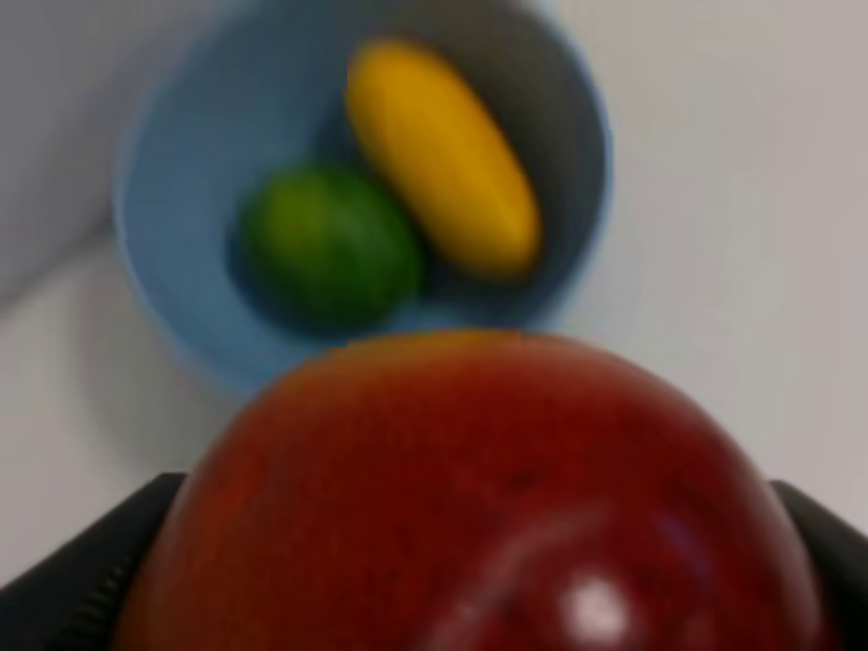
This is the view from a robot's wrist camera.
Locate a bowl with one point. [178, 290]
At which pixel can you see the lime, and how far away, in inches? [330, 244], 13.6 inches
